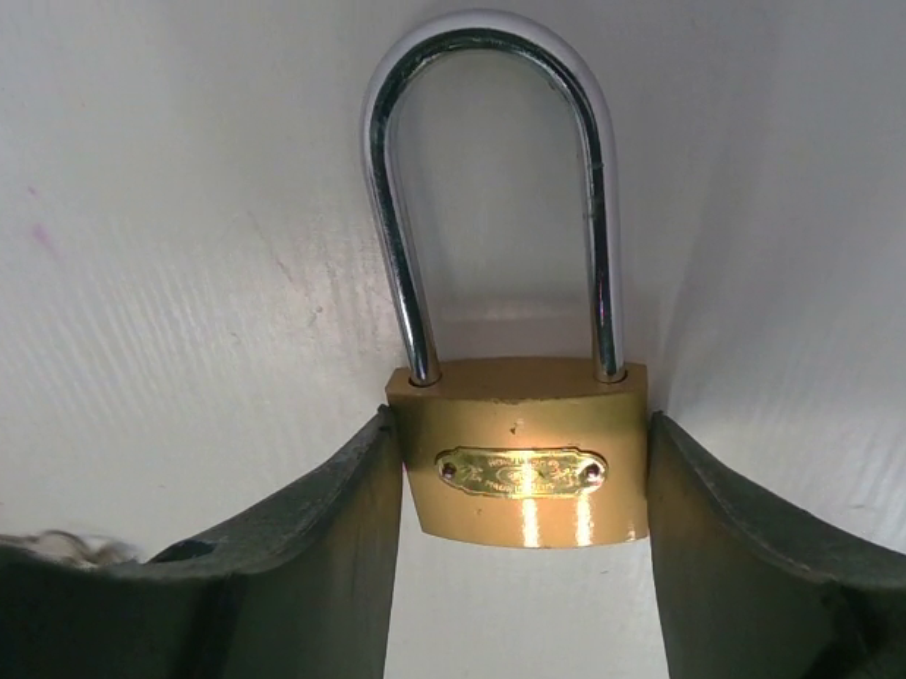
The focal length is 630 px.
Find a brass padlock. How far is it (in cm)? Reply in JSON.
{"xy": [520, 428], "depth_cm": 13.4}
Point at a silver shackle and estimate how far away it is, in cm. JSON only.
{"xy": [477, 29], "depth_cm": 10.6}
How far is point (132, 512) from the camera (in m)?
0.189
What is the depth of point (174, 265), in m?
0.139
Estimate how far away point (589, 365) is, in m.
0.139
